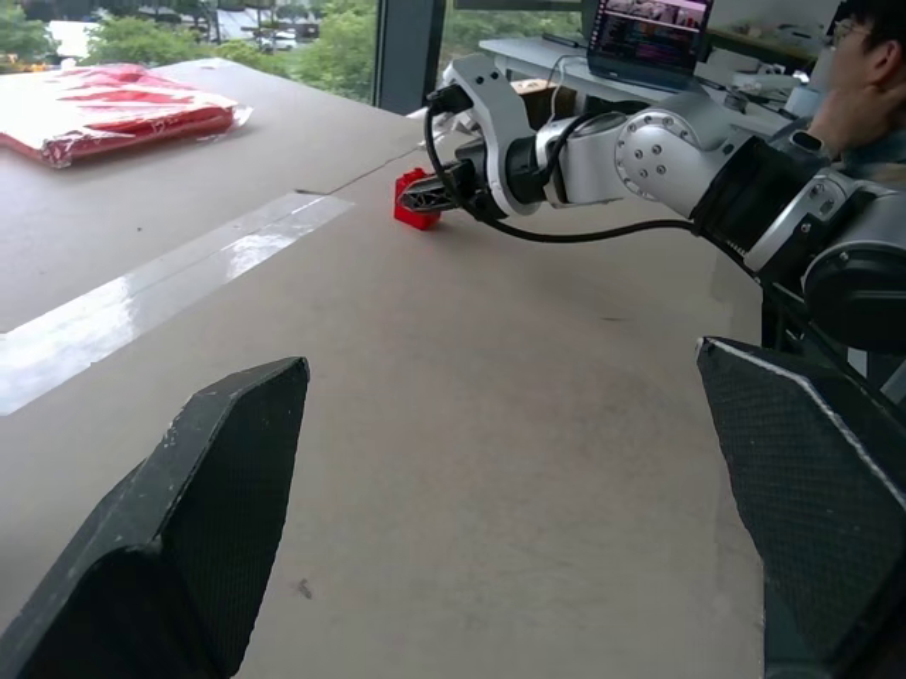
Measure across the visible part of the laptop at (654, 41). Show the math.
Actual span: about 24.4 cm
Opposite edges: (592, 34), (702, 47)
Span in pixels = sqrt((702 - 592)^2 + (47 - 34)^2) = 111 px
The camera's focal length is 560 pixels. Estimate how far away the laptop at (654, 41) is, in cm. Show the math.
Depth = focal length * actual span / span in pixels = 560 * 24.4 / 111 = 123.1 cm
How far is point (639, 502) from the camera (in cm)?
27.6
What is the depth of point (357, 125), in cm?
66.5
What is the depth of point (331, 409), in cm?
29.7
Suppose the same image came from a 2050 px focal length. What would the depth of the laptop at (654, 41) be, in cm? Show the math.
Depth = focal length * actual span / span in pixels = 2050 * 24.4 / 111 = 450.6 cm
